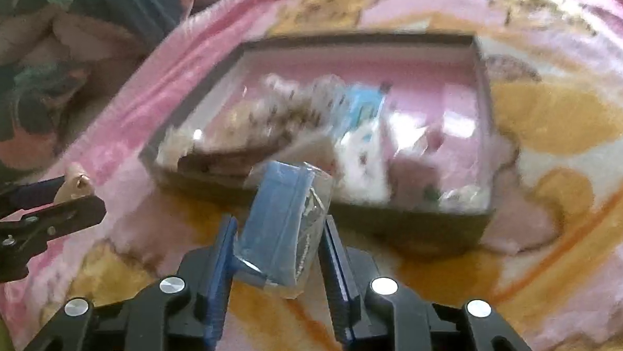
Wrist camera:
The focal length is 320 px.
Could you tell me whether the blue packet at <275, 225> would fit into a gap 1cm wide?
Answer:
no
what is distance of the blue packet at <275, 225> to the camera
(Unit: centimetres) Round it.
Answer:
11cm
